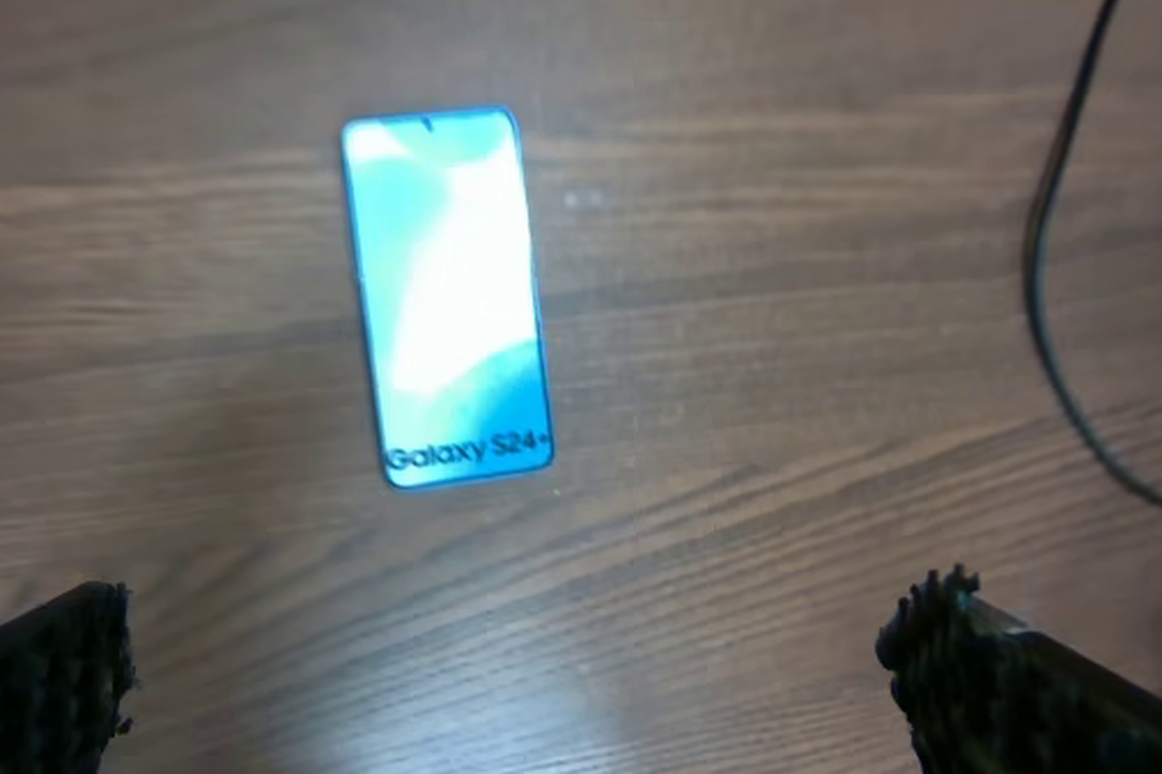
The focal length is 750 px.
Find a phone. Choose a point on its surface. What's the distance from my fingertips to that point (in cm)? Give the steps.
Where the fingertips would meet: at (481, 626), depth ≈ 9.5 cm
Phone: at (432, 164), depth ≈ 32.0 cm
Forward = object depth - fingertip depth = 32.0 - 9.5 = 22.5 cm
Right of the fingertips ≈ -2.3 cm
Down from the fingertips ≈ -11.8 cm
Total distance = sqrt(forward^2 + right^2 + down^2) = sqrt(22.5^2 + (-2.3)^2 + (-11.8)^2) = 25.5 cm
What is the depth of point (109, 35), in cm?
30.5
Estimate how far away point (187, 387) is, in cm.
31.4
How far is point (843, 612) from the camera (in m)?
0.360
